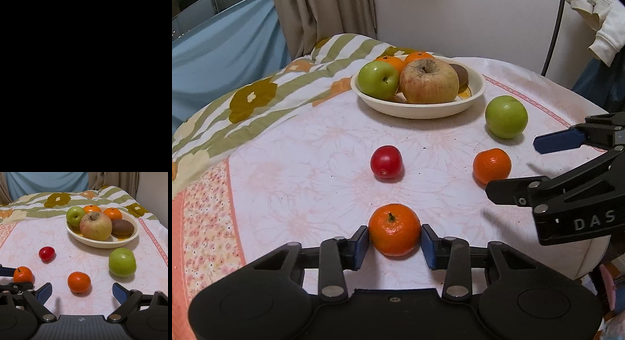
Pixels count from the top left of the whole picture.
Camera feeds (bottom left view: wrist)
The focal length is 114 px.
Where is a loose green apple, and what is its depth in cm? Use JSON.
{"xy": [122, 262], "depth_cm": 17.6}
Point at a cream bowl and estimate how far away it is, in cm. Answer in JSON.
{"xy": [102, 244], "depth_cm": 22.2}
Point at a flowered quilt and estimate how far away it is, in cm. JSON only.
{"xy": [34, 203], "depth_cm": 93.2}
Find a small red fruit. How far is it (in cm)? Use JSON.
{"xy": [46, 253], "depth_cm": 22.5}
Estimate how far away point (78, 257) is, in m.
0.241
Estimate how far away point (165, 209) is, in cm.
75.4
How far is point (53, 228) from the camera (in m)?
0.322
